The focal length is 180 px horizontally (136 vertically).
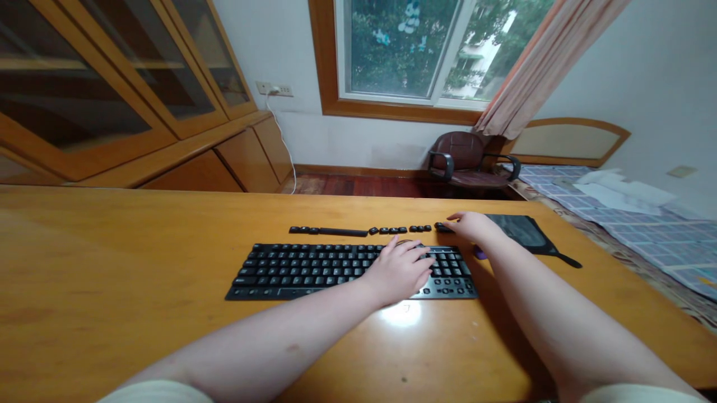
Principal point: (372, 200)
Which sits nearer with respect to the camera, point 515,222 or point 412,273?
point 412,273

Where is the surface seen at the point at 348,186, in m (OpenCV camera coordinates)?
(-0.247, -0.194, 1.776)

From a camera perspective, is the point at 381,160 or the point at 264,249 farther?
the point at 381,160

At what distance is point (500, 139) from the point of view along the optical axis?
1.495 metres

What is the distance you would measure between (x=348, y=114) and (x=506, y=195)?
5.329 ft

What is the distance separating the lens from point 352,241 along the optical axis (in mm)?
383

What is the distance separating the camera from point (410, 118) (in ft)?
4.848

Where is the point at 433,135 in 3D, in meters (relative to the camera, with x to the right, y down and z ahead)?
(0.563, -0.810, 1.627)

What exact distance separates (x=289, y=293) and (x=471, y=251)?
1.313ft

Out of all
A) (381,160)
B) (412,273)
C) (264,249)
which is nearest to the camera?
(412,273)

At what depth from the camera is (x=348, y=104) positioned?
1333 mm

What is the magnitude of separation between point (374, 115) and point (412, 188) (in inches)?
37.27

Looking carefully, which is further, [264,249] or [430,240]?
[430,240]

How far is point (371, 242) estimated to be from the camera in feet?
1.263

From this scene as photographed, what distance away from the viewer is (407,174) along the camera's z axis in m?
1.952

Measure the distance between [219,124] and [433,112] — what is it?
1.472 m

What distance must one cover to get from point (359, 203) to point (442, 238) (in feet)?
0.857

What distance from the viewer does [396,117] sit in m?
1.464

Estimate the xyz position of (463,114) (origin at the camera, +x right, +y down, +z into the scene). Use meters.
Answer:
(0.743, -0.948, 1.432)

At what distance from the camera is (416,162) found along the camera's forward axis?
6.005 feet

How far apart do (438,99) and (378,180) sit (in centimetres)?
103.1

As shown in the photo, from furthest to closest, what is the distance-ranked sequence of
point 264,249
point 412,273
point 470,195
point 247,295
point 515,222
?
point 470,195 → point 515,222 → point 264,249 → point 247,295 → point 412,273

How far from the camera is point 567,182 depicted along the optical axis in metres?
1.372
